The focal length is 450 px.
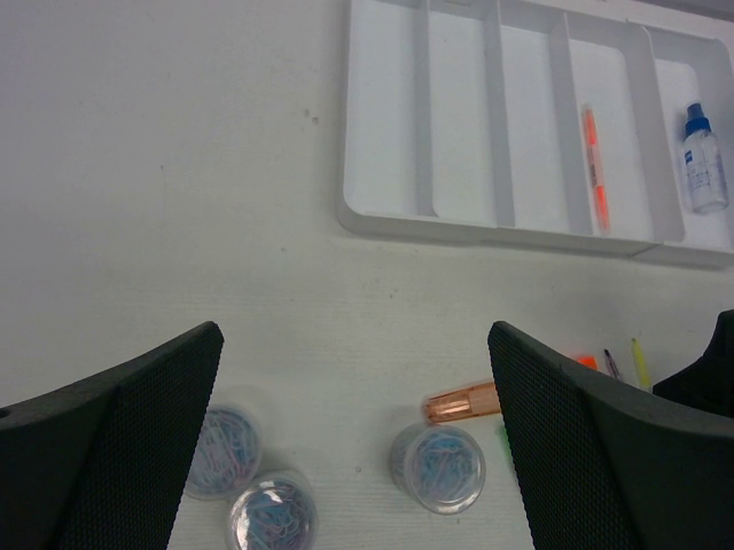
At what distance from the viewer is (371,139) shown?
42.3 cm

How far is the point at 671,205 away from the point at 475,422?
300 millimetres

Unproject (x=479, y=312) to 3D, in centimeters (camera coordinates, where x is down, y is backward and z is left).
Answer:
(3.1, -40.6, -9.6)

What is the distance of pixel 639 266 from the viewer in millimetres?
457

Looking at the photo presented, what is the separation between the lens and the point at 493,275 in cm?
41.8

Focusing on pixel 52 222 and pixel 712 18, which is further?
pixel 712 18

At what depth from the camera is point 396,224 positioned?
0.378 m

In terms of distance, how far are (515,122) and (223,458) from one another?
1.354ft

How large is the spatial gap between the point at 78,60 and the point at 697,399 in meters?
0.587

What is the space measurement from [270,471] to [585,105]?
0.484 m

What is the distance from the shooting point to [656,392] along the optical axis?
1.278ft

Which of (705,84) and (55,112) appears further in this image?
(705,84)

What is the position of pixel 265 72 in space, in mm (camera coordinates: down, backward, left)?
(-195, -420, 103)

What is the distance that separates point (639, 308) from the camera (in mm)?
444

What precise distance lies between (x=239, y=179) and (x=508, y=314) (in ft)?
0.886

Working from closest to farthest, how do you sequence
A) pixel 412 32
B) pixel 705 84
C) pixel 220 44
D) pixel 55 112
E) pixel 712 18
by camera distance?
pixel 55 112
pixel 220 44
pixel 412 32
pixel 705 84
pixel 712 18

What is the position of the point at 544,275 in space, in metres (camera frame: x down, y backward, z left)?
(-0.003, -0.430, -0.164)

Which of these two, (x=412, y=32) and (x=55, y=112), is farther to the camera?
(x=412, y=32)

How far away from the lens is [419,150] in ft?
1.412

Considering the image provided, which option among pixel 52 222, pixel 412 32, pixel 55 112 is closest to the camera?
pixel 52 222

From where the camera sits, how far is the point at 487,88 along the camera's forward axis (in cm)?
46.8

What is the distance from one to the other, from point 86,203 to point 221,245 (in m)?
0.111

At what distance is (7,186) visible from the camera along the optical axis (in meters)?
0.346
